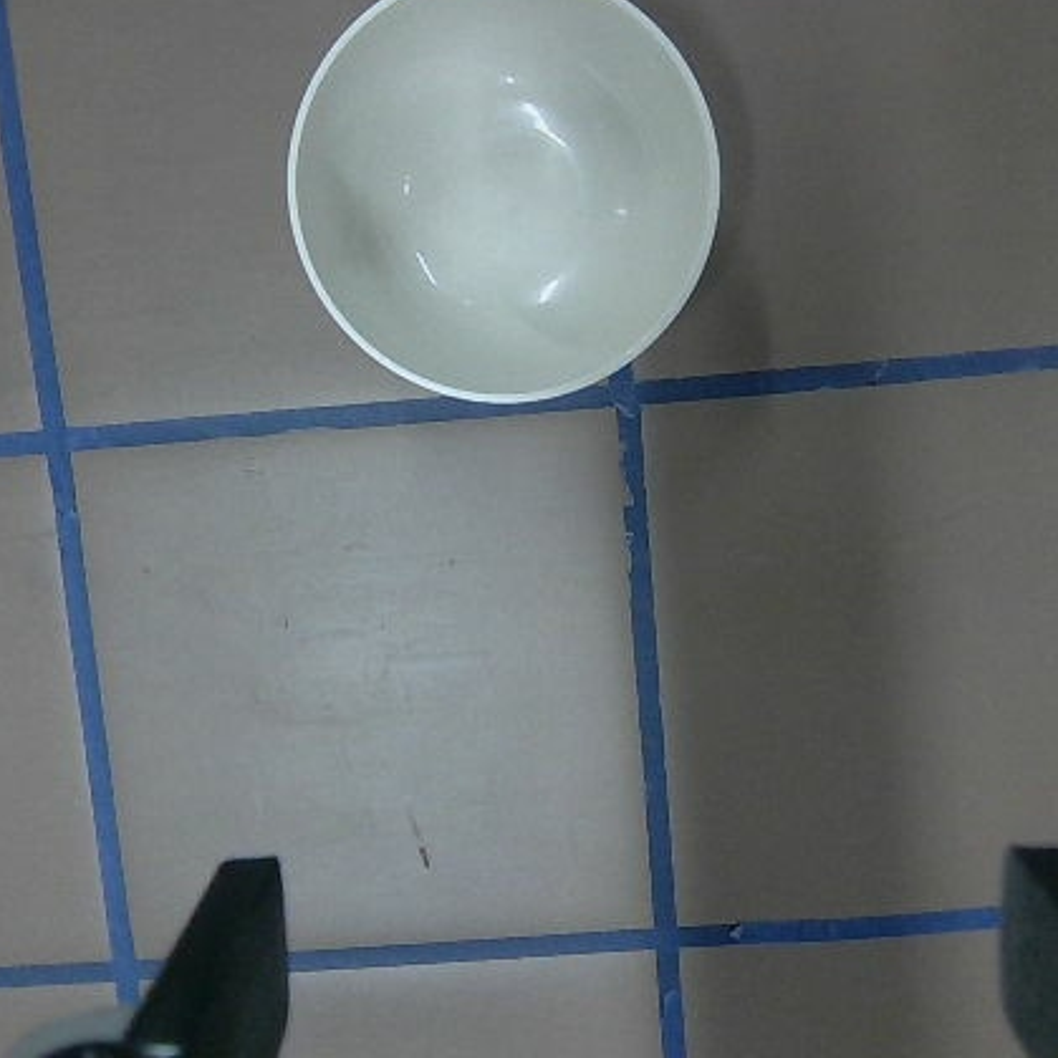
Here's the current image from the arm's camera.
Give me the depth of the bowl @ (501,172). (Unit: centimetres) 46.8 centimetres
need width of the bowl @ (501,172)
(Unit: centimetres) 15.5 centimetres
